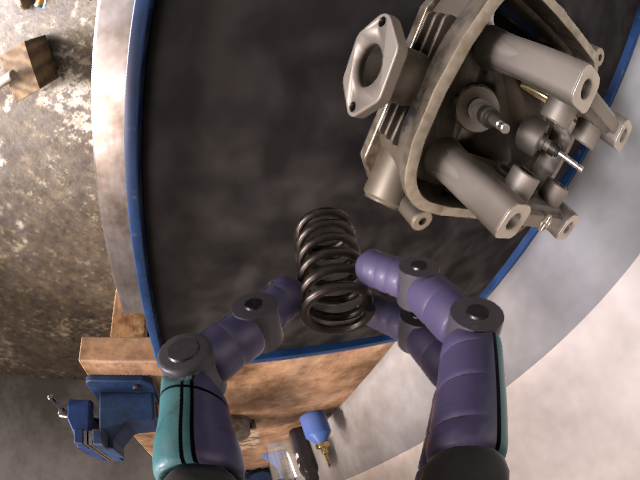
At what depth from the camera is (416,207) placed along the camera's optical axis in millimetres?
187

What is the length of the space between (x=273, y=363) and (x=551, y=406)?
467 mm

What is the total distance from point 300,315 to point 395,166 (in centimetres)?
13.4

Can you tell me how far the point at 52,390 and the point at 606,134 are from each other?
3020mm

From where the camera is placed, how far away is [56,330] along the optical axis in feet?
4.737

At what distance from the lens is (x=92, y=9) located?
2.068 feet

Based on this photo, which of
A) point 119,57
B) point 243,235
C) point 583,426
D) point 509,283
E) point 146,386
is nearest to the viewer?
point 119,57

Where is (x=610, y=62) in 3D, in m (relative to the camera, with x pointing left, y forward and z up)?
(-0.331, 0.211, 0.203)

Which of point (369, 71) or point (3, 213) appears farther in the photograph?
point (3, 213)

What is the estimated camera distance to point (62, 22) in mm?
608

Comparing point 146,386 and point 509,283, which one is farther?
point 146,386

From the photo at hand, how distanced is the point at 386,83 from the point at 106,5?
0.549 ft

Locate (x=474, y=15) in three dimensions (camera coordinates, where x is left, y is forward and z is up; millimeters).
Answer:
(-71, 108, 103)

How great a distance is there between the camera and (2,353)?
4.560ft

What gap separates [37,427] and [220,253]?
2.722 m

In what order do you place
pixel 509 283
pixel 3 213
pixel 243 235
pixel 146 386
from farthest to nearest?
1. pixel 3 213
2. pixel 146 386
3. pixel 509 283
4. pixel 243 235

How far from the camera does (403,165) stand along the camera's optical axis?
15.8 cm

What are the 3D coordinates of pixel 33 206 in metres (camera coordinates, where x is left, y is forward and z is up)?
(1.227, 0.961, 0.143)

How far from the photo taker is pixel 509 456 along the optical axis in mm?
358

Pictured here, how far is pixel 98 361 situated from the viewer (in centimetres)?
39.8

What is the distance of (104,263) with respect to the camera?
1.286m

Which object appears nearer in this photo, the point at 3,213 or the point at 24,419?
the point at 3,213

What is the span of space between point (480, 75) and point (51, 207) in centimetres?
150.2
